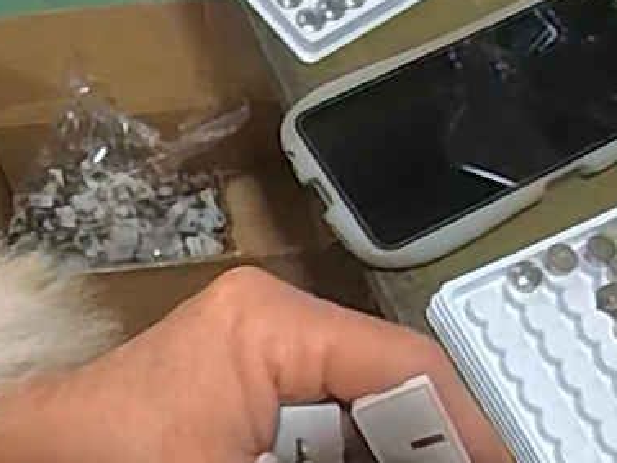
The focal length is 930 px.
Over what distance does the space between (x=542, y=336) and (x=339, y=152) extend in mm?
210

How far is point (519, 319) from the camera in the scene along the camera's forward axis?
34.9cm

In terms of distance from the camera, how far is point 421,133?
520 mm

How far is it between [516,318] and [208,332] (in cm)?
17.0

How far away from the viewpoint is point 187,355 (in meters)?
0.208

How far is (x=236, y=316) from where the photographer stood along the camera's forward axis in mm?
209

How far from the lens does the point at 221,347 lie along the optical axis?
20.8cm

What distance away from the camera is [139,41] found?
931 mm

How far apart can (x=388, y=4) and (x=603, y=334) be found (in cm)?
17.7

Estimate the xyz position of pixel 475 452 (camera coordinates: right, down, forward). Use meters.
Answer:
(0.038, 0.051, 0.223)

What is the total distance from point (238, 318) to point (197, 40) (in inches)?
30.15

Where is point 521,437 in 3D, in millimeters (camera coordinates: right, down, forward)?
(73, 71, 333)

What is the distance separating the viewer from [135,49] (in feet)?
3.071

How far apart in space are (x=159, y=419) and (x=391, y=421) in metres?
0.054

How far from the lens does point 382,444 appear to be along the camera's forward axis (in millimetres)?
222

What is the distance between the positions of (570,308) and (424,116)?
190mm

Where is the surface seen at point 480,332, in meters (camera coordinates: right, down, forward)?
(0.061, 0.037, 0.344)

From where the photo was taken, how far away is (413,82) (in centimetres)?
51.2
